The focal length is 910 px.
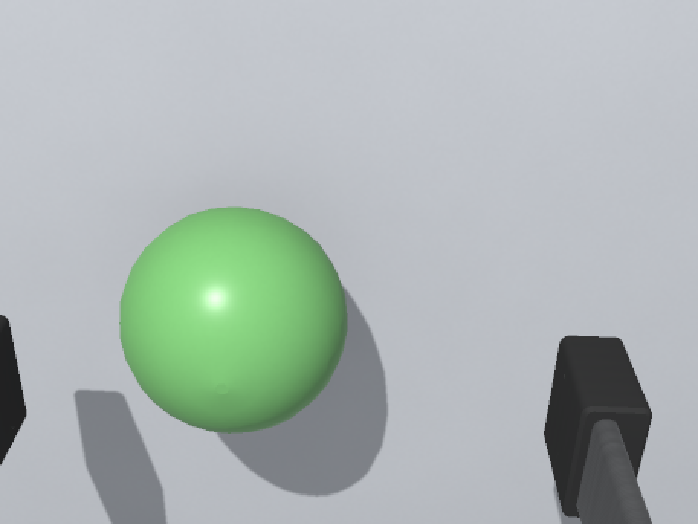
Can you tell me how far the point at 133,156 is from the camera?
5.46 inches

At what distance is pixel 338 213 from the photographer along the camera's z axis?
14.4 centimetres

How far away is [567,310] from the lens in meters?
0.153

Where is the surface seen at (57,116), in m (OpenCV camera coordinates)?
(-0.043, -0.022, 0.136)

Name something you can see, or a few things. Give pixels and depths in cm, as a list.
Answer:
- tray (457,211): 14.4 cm
- ball (232,320): 11.7 cm

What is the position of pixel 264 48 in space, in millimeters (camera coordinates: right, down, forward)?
(-12, -31, 131)

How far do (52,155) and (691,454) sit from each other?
124 mm

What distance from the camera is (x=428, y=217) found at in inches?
5.67

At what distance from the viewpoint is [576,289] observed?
0.495ft

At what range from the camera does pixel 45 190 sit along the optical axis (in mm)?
142

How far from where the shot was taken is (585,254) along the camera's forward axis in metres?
0.147

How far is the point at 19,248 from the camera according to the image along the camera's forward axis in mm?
147
